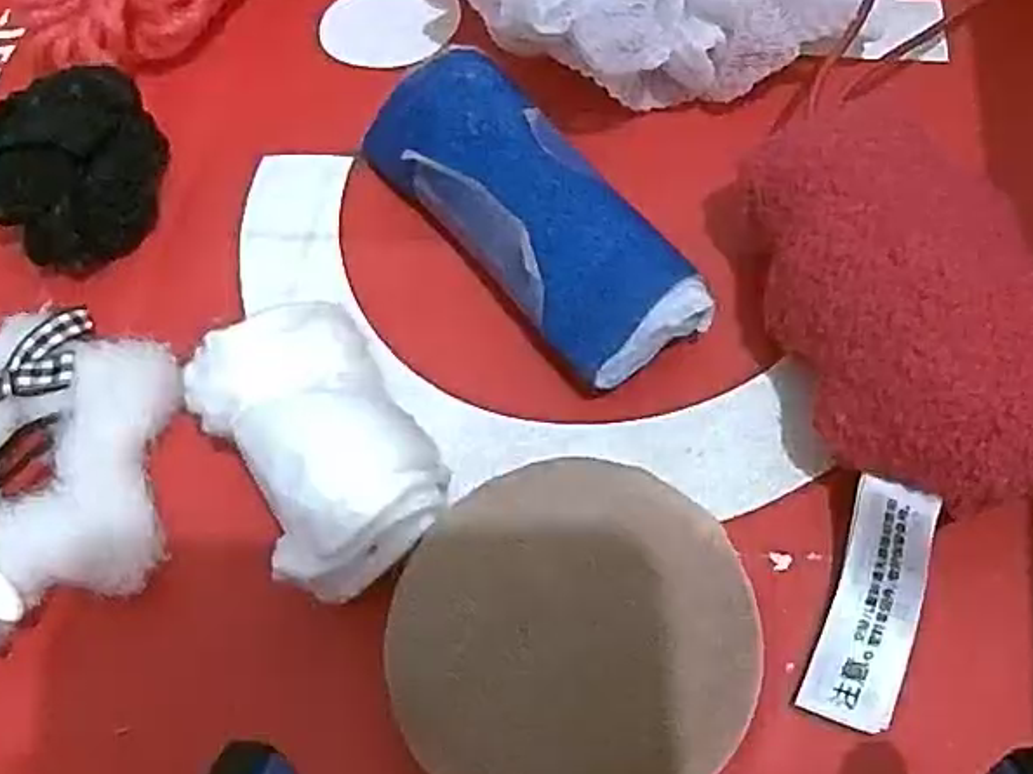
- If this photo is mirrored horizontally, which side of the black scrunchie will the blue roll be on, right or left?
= left
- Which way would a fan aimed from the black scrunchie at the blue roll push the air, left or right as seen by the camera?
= right
